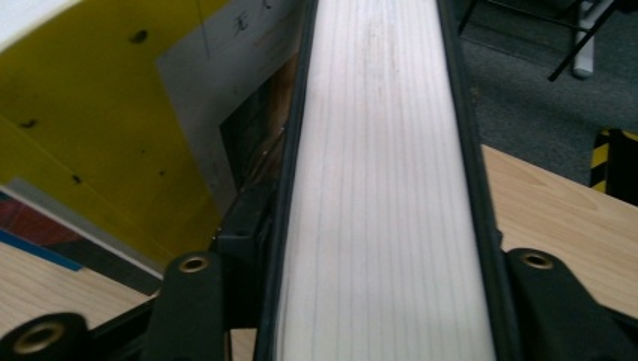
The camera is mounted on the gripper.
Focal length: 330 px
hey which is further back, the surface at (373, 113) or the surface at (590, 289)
The surface at (590, 289)

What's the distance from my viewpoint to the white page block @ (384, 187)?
75 mm

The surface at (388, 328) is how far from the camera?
61 mm

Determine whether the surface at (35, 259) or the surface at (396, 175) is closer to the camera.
The surface at (396, 175)

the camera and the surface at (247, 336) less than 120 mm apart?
No

